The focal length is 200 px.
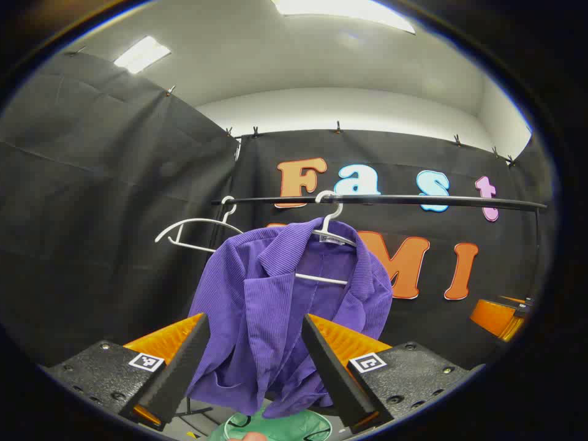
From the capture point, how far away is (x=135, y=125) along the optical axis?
556 mm

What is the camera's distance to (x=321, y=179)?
100.9cm

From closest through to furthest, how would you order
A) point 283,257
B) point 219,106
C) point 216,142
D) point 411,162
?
point 283,257 → point 411,162 → point 216,142 → point 219,106

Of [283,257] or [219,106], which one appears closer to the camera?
[283,257]

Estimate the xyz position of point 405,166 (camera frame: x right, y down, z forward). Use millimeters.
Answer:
(601, -318, 881)

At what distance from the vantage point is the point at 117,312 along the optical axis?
43.6cm

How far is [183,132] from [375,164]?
1047 mm

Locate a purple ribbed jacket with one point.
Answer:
(291, 312)

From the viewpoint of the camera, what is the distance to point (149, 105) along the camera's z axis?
60.6 centimetres

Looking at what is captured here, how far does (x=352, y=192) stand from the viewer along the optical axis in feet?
3.039

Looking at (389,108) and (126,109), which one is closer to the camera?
(126,109)

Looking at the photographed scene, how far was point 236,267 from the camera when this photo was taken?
0.326 m

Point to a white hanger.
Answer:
(327, 234)

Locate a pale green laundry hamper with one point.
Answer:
(278, 427)

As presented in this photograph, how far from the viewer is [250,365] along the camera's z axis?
0.286 meters

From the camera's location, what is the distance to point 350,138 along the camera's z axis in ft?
3.416

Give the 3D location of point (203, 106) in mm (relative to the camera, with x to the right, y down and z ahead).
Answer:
(-1488, -2328, 2627)

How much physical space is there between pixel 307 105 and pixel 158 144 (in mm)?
2061

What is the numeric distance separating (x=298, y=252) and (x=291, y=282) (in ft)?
0.196

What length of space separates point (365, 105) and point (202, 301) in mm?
2557

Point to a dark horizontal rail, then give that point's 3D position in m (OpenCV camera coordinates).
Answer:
[389,199], at (0.182, -0.043, 0.339)
